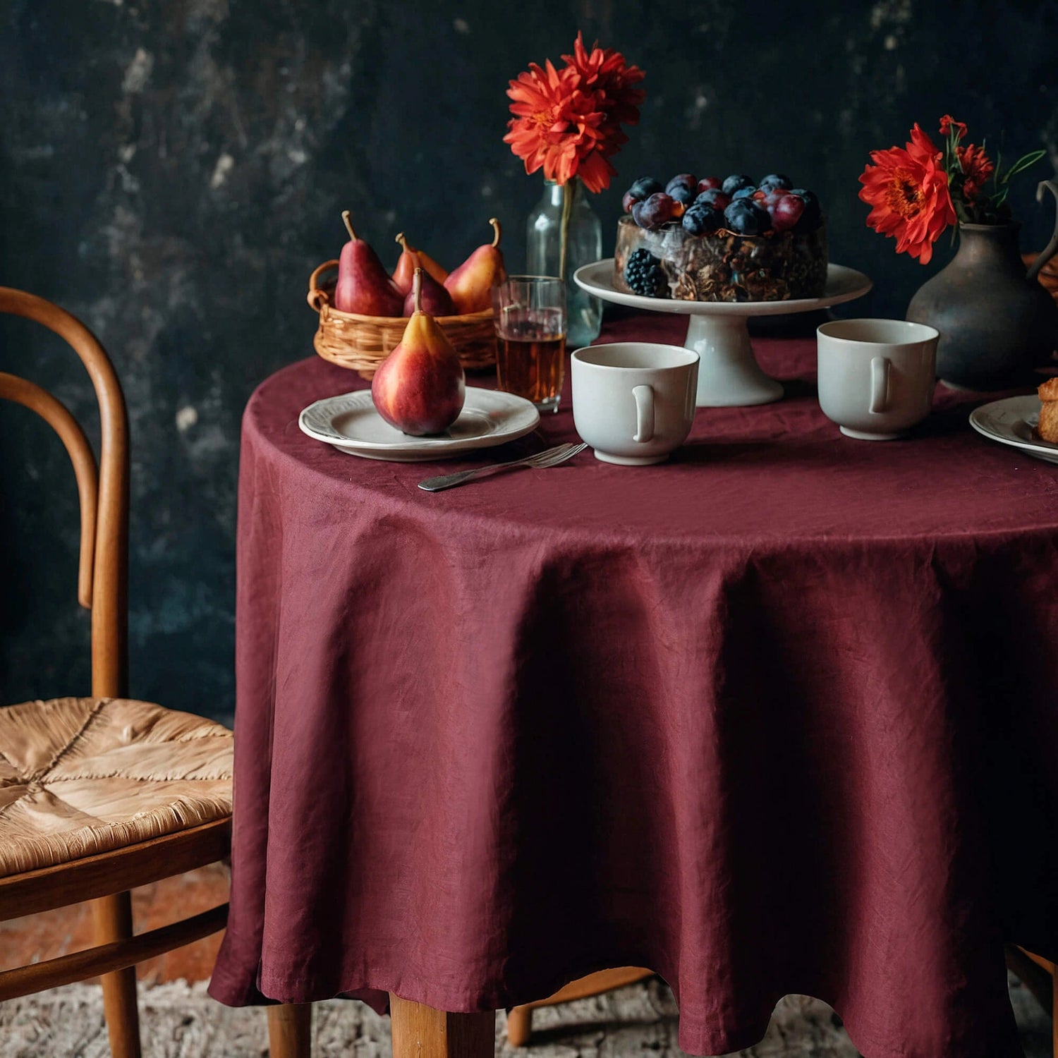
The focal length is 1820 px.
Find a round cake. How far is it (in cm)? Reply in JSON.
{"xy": [721, 241], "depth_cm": 140.9}
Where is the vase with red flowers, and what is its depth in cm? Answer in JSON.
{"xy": [571, 161], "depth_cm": 149.9}
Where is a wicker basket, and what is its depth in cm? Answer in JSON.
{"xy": [388, 331], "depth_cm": 149.4}
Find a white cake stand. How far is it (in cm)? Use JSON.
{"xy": [726, 331], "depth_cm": 145.4}
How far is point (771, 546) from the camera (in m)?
1.13
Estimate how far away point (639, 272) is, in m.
1.44
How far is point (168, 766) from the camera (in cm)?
146.0
